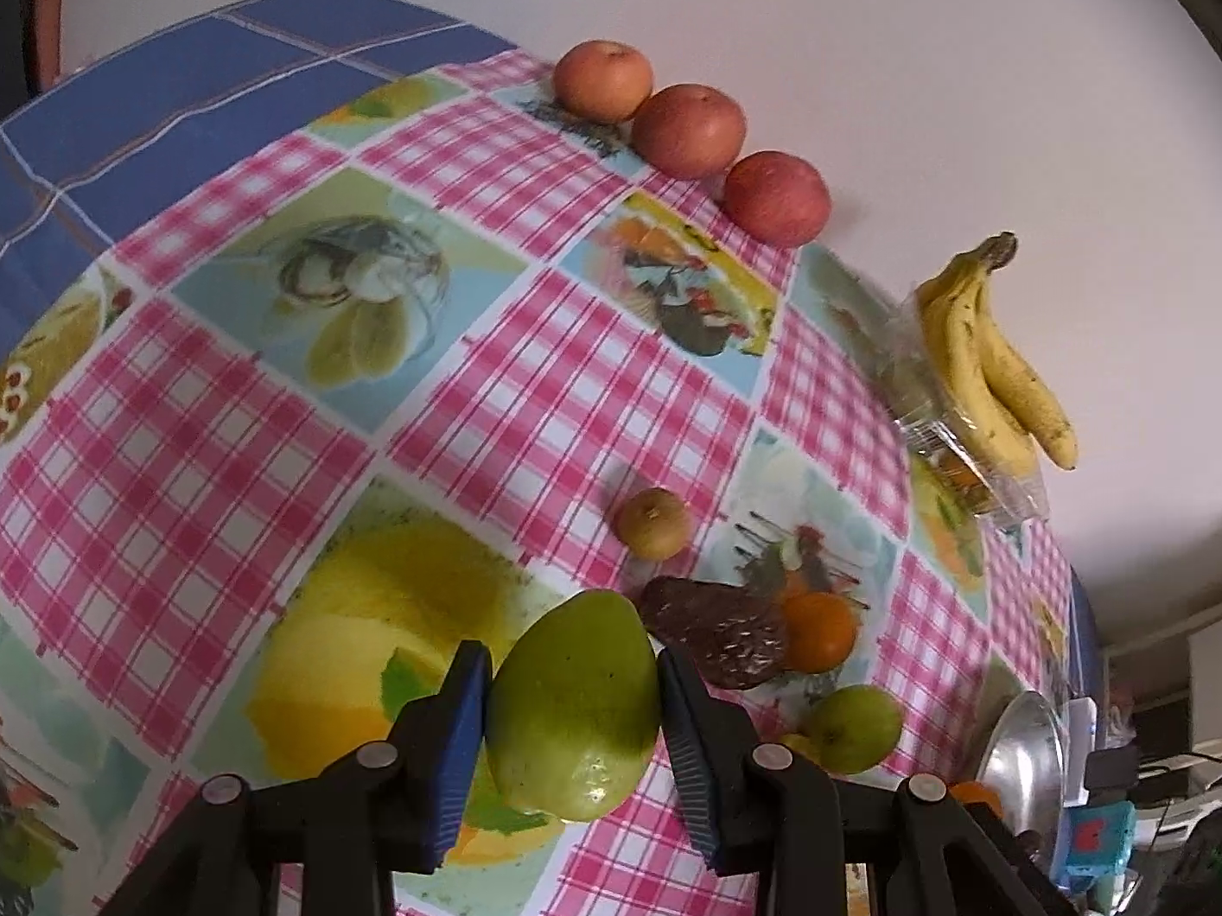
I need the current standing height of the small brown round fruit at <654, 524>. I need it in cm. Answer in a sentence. I'd say 2.0 centimetres.
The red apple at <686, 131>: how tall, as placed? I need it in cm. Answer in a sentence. It stands 6.0 centimetres high.
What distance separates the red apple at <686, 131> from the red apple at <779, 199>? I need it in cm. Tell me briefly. About 7.6 centimetres apart.
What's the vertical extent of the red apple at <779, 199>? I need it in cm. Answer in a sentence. I'd say 5.6 centimetres.
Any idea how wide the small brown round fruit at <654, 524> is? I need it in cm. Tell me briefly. Maybe 2.5 centimetres.
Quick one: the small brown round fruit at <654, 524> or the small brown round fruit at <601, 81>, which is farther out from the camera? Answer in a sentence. The more distant is the small brown round fruit at <601, 81>.
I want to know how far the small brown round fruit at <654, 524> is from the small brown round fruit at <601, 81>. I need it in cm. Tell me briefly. Approximately 31.1 centimetres.
